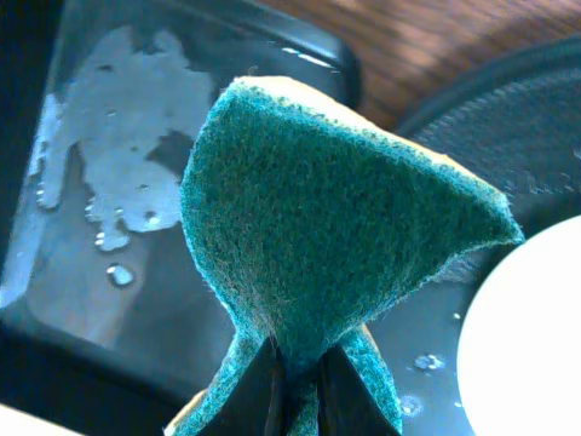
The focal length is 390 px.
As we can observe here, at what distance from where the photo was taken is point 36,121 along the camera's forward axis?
0.244m

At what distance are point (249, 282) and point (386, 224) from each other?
1.24 inches

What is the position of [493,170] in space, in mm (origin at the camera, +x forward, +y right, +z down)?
(225, 118, -28)

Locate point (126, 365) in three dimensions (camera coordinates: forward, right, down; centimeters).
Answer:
(28.1, -11.6, 10.5)

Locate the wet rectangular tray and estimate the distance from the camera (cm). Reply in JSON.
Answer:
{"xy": [55, 316], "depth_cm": 27.6}

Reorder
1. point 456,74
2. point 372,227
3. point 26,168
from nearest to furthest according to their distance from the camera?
1. point 372,227
2. point 456,74
3. point 26,168

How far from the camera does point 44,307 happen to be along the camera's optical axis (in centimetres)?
27.5

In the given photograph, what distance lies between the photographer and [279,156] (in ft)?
0.259

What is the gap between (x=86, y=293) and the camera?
270 millimetres

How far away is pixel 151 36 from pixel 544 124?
0.230m

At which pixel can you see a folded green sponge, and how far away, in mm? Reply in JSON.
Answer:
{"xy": [322, 230], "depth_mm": 77}

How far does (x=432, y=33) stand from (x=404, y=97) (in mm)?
37

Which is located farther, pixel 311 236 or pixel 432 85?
pixel 432 85

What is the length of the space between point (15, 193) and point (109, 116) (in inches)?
3.20

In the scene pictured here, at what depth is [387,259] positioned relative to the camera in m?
0.077

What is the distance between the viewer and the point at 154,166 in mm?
246

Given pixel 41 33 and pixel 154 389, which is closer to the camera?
pixel 41 33

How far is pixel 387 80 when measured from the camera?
0.224 meters

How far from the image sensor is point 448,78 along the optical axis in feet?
0.723
